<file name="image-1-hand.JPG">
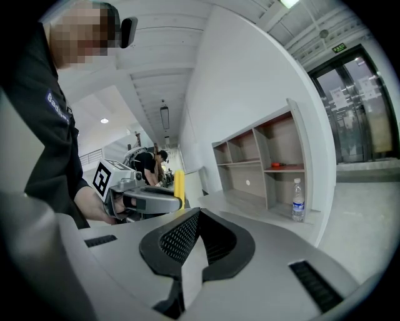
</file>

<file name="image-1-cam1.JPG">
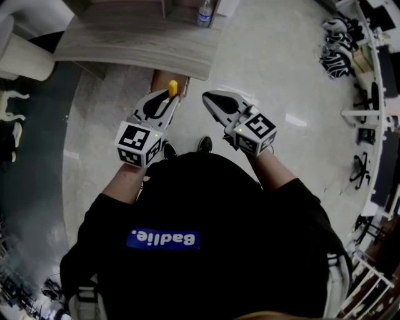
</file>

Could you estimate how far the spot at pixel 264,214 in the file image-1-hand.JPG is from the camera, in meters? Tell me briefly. Maybe 0.429 meters.
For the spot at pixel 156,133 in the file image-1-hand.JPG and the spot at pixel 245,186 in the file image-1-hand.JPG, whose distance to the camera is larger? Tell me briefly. The spot at pixel 156,133 in the file image-1-hand.JPG.
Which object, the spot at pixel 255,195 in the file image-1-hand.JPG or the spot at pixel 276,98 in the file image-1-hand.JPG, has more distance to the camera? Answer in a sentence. The spot at pixel 255,195 in the file image-1-hand.JPG sits farther back.
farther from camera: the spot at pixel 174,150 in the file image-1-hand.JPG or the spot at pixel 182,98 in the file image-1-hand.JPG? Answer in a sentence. The spot at pixel 174,150 in the file image-1-hand.JPG lies farther out.
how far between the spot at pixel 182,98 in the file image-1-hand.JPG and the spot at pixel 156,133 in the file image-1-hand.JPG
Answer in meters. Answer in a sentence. My estimate is 2.132 meters.
